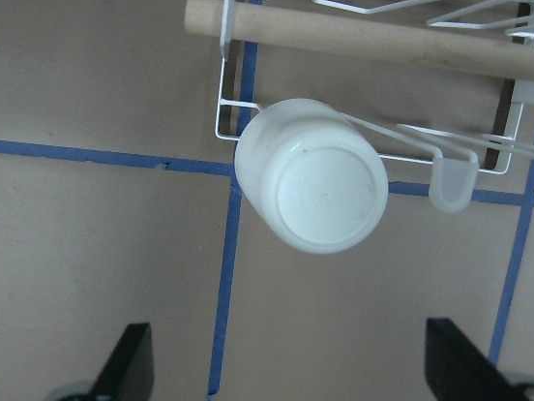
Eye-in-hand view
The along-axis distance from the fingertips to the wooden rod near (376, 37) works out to 1.8 cm.
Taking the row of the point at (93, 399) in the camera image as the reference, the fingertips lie above it.
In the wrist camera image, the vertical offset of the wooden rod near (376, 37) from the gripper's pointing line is 10.7 cm up.
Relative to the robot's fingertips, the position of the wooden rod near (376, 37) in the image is higher.
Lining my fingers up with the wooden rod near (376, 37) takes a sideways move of 3.5 cm to the right.
